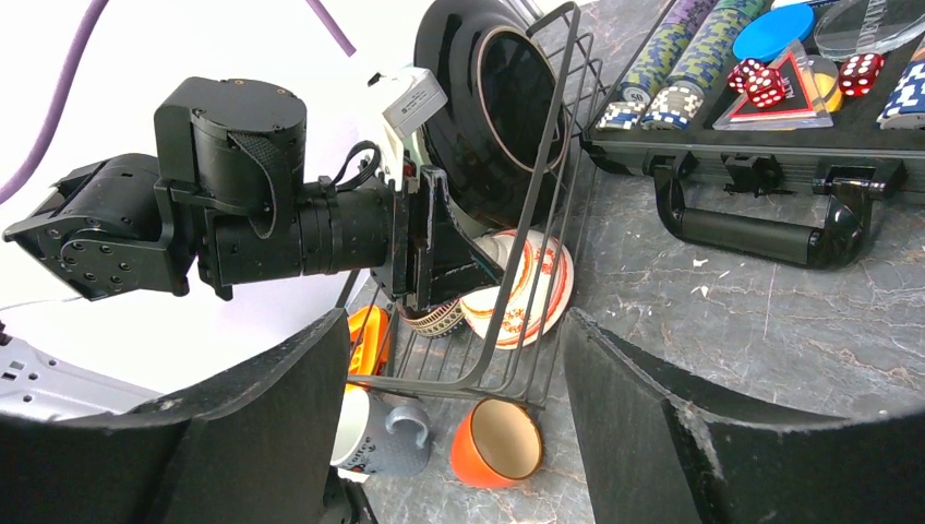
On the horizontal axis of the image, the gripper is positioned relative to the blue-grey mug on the right.
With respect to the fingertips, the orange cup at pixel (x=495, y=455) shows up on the right side of the frame.
